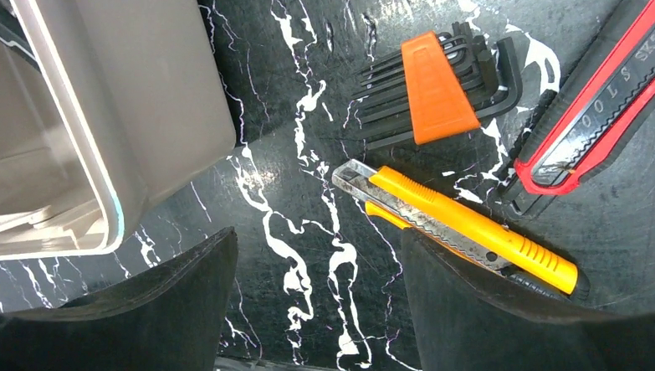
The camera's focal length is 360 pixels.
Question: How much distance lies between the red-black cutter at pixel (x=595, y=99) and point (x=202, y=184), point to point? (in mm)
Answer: Approx. 231 mm.

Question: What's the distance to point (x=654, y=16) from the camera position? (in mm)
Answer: Approx. 131 mm.

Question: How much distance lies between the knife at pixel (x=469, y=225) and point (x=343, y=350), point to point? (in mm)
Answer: Approx. 144 mm.

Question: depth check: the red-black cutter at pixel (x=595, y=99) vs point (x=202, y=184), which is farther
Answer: Point (x=202, y=184).

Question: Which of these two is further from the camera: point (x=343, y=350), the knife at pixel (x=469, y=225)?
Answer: Point (x=343, y=350).

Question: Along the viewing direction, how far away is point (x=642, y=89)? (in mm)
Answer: Approx. 141 mm.

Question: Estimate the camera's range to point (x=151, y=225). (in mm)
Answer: Approx. 296 mm.

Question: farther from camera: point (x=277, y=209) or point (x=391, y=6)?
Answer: Point (x=277, y=209).

